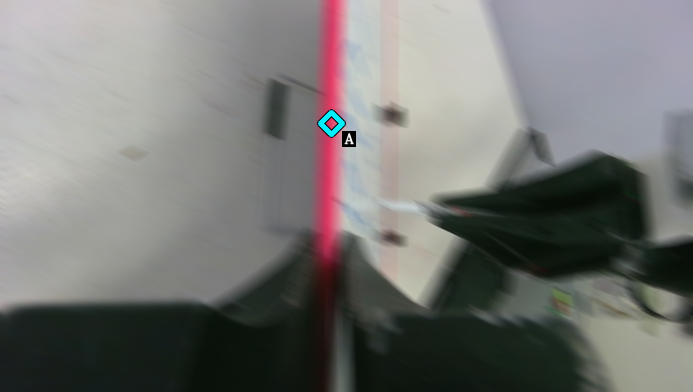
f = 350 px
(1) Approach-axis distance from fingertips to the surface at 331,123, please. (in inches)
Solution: Counting only the direction the gripper points, the surface at 331,123 is ahead of the jaw tips by 0.5 inches.
